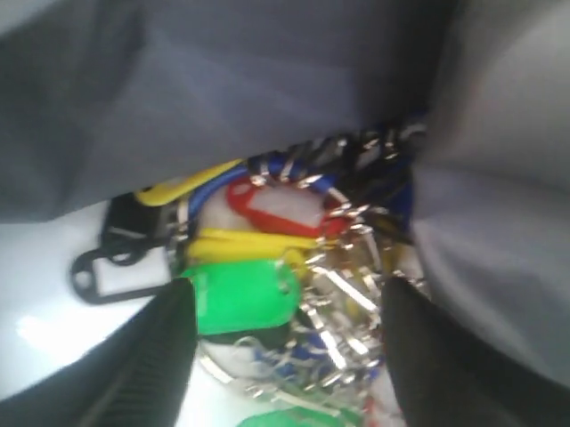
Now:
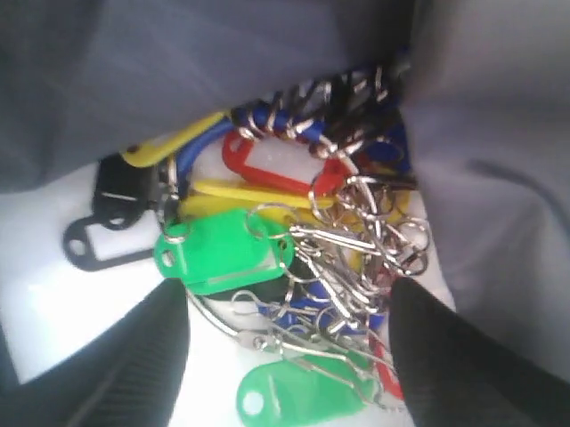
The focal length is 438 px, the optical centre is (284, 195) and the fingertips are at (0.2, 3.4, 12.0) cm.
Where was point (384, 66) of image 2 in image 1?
[396, 127]
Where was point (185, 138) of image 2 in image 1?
[200, 181]
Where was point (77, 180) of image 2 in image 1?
[85, 216]
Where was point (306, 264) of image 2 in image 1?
[307, 315]
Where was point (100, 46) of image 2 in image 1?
[133, 92]
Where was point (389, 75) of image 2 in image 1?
[397, 139]
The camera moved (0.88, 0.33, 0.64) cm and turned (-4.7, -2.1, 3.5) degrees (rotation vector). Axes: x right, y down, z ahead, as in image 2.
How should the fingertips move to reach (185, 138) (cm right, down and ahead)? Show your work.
In image 1: (200, 181)
Lens distortion: small
Corrected for the turn = (200, 181) rotated by (4.7, 2.1, -3.5) degrees = (214, 150)
Parallax in x = 214 - 185 = 29 px
Pixels from centre = 214 - 284 = -70 px
Depth = (focal length · move right - pixels from centre · move ahead) / parallax = (438 · 0.88 - (-70) · 0.64) / 29 = (385.44 - (-44.8)) / 29 = 430.24 / 29 = 14.8 cm
Right of the camera = (x - centre x) · depth / focal length = (185 - 284) · 14.8 / 438 = -3.3 cm
Down from the camera = (y - centre y) · depth / focal length = (138 - 195) · 14.8 / 438 = -1.9 cm
From the fingertips = (right, down, depth) - fingertips = (-3.3, -1.9, 14.8) - (0.2, 3.4, 12.0) = (-3.5, -5.3, 2.8) cm
Between the fingers? no
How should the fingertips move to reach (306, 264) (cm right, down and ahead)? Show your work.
In image 1: (307, 315)
Lens distortion: small
Corrected for the turn = (307, 315) rotated by (4.7, 2.1, -3.5) degrees = (329, 275)
Parallax in x = 329 - 306 = 23 px
Pixels from centre = 329 - 284 = 45 px
Depth = (focal length · move right - pixels from centre · move ahead) / parallax = (438 · 0.88 - 45 · 0.64) / 23 = (385.44 - 28.8) / 23 = 356.64 / 23 = 15.5 cm
Right of the camera = (x - centre x) · depth / focal length = (306 - 284) · 15.5 / 438 = 0.8 cm
Down from the camera = (y - centre y) · depth / focal length = (264 - 195) · 15.5 / 438 = 2.4 cm
From the fingertips = (right, down, depth) - fingertips = (0.8, 2.4, 15.5) - (0.2, 3.4, 12.0) = (0.6, -1.0, 3.5) cm
Between the fingers? no
